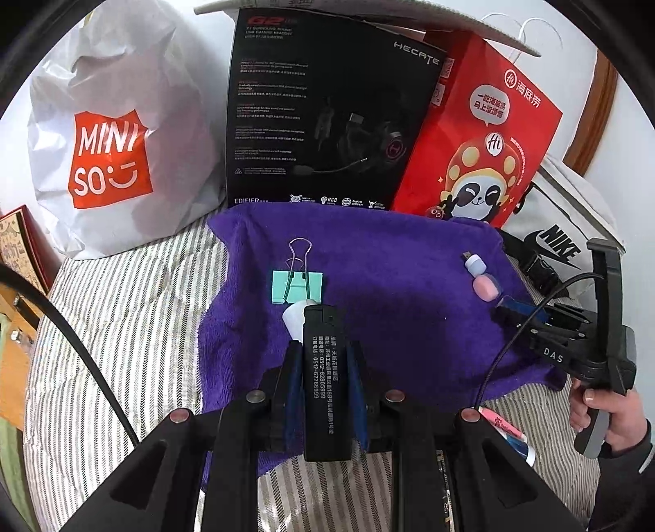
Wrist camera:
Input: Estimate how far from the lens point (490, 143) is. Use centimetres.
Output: about 23.0cm
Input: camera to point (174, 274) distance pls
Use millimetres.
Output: about 211mm
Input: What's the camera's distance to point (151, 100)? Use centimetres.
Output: about 10.4cm
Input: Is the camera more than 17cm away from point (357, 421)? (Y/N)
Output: N
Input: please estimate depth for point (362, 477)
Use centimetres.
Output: about 13.5cm
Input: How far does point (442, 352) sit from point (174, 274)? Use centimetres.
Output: about 26.2cm
